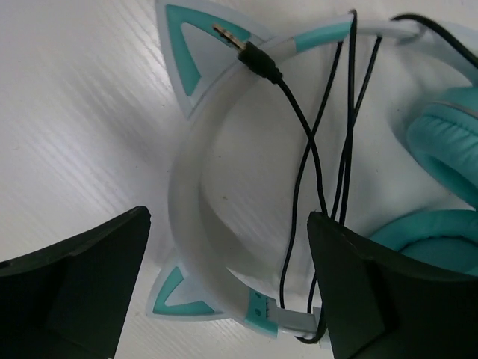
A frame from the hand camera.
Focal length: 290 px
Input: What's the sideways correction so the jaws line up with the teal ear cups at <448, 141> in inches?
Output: 4.0 right
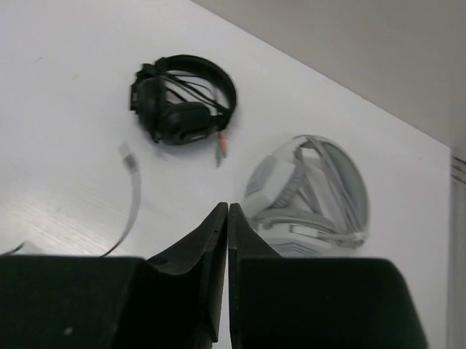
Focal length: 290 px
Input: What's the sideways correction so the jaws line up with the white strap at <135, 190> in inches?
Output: 5.8 left
